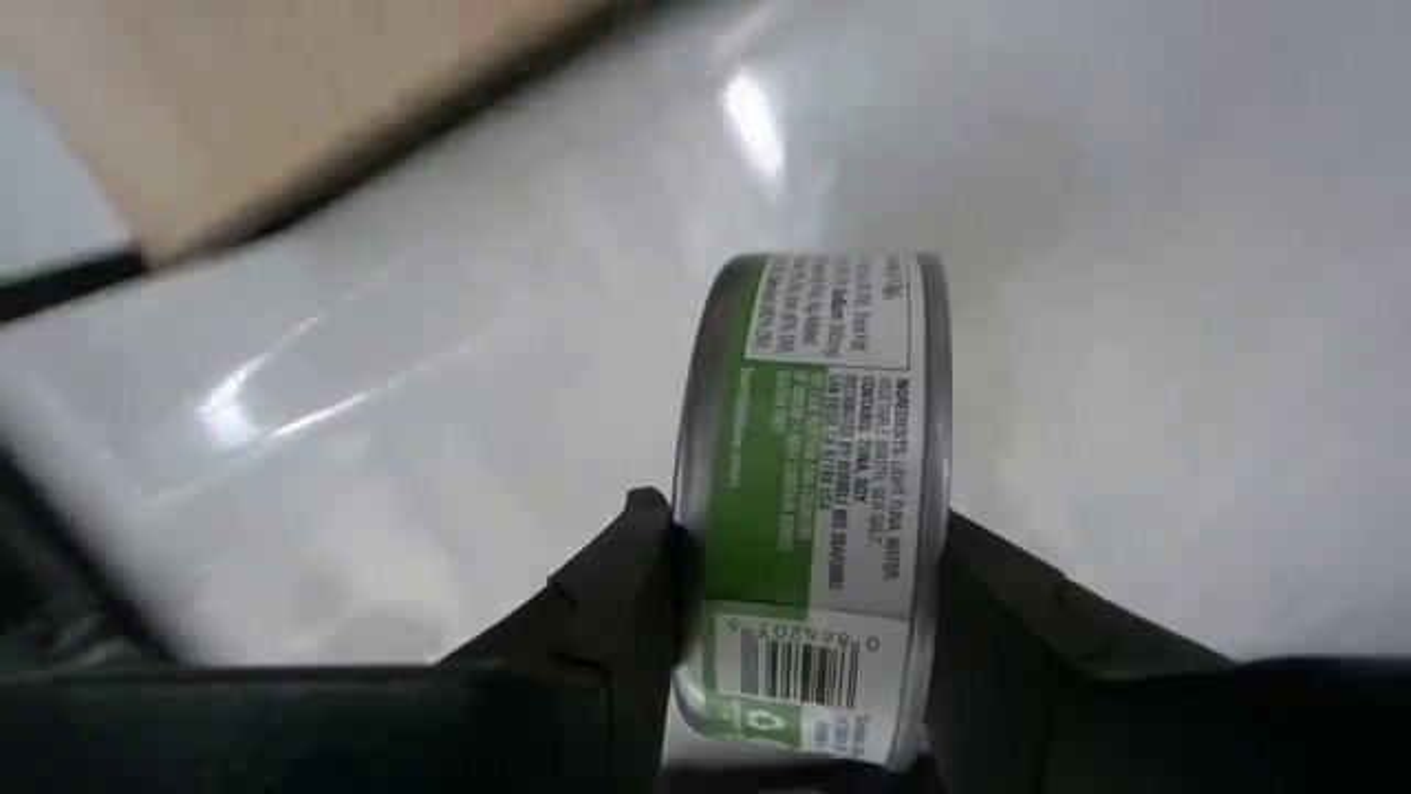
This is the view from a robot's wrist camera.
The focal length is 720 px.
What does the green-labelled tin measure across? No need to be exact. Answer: 33 mm
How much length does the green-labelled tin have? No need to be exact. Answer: 68 mm
